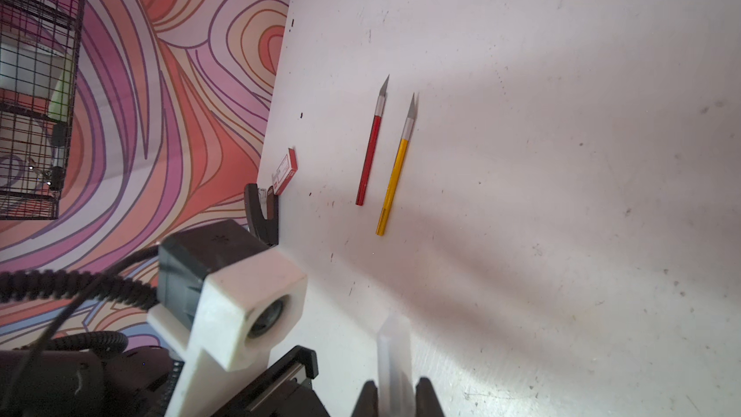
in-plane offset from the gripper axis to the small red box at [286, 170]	Left by 0.188 m, then down by 0.052 m
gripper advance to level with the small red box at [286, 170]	0.405 m
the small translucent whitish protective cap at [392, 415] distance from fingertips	0.010 m
